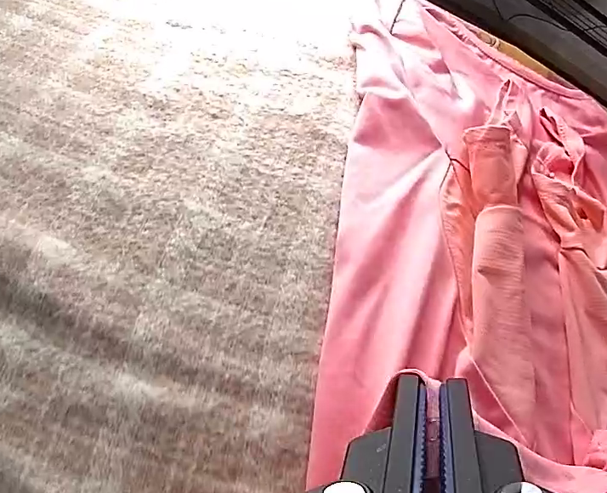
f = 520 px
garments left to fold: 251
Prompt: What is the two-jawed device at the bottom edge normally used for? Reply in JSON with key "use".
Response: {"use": "gripping and holding objects"}

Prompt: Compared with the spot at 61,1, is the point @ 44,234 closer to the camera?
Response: Yes

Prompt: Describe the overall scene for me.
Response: A black gripper with blue inner pads is at the bottom of the view, at the edge of a pink garment. The garment lies on the right, with salmon-coloured fabric pieces on top of it, beside a soft beige-grey textile surface. Bright light washes out the top left, and something dark sits in the top right corner.

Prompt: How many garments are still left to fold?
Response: 251 garments

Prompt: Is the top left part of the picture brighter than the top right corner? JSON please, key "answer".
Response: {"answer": "yes"}

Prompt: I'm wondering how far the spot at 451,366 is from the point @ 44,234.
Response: About 16.7 cm

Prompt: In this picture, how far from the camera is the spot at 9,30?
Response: About 23.6 cm

